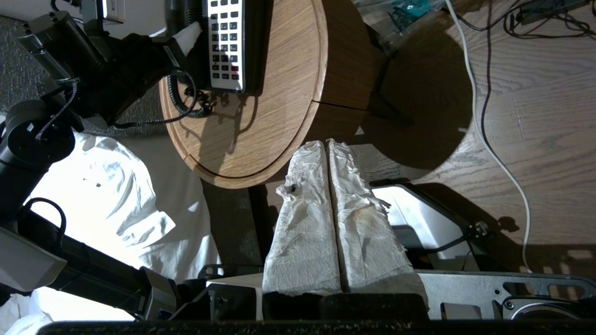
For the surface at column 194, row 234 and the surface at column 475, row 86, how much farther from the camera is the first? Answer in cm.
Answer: About 17.2 cm.
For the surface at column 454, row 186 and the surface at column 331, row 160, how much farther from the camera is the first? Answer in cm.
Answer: About 73.9 cm.
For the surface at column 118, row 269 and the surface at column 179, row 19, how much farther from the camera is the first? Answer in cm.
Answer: About 7.7 cm.
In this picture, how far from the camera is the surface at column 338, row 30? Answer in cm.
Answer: About 40.9 cm.
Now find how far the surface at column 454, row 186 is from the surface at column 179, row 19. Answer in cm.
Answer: About 79.3 cm.
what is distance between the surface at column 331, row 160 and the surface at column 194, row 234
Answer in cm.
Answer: About 92.9 cm.
